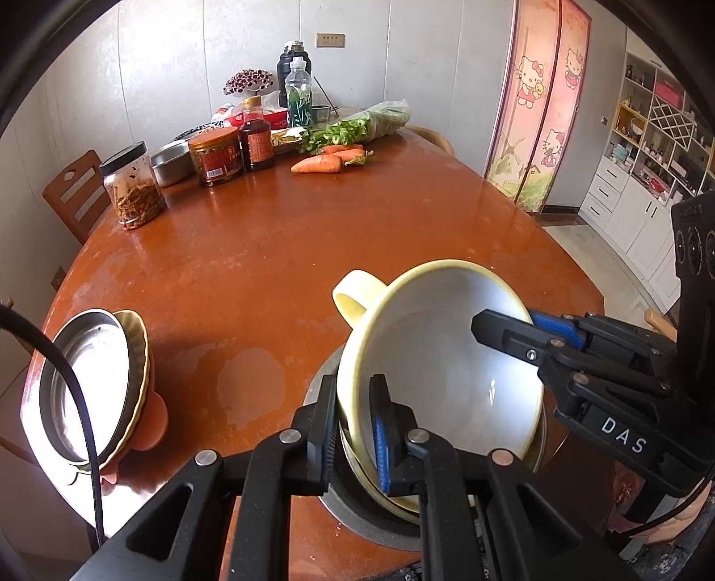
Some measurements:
nearest to cam (the spot at pixel (382, 247)|the spot at pixel (246, 189)): spot at pixel (382, 247)
lens-to-spot at pixel (559, 222) distance (centimeters): 197.5
the spot at pixel (555, 180) depth (from camera) (centimeters): 171.3
the spot at pixel (186, 150) camera range (centimeters): 46.6
less depth (the spot at pixel (522, 178) vs the spot at pixel (145, 317)): spot at pixel (145, 317)
